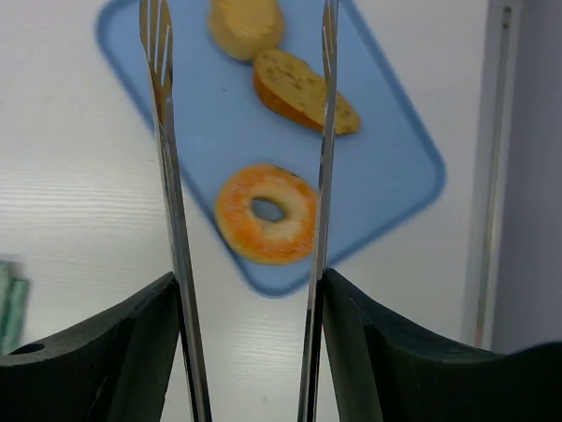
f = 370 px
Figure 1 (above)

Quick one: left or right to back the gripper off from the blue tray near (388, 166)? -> left
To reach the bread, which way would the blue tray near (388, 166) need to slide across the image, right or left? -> left
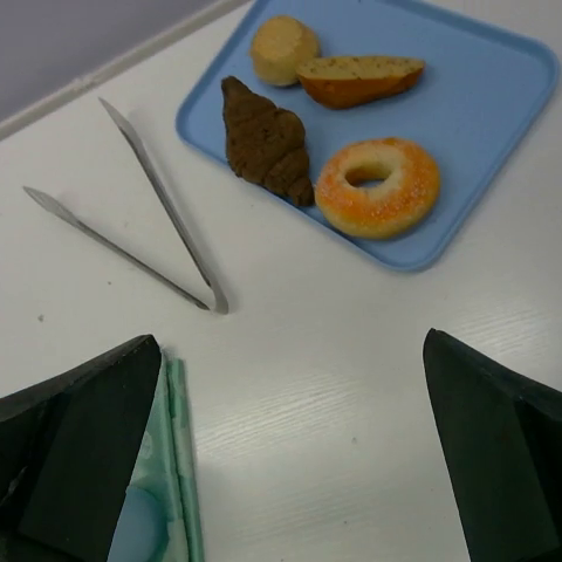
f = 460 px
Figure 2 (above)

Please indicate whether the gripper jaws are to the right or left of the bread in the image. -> left
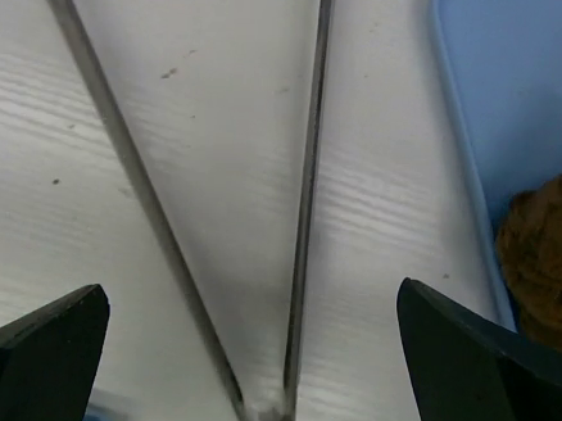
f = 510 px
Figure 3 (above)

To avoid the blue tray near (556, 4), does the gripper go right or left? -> left
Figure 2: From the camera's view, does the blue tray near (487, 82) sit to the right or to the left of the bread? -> right
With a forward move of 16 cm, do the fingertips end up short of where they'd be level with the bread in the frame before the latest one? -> yep
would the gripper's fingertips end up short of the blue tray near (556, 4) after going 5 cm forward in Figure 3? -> yep
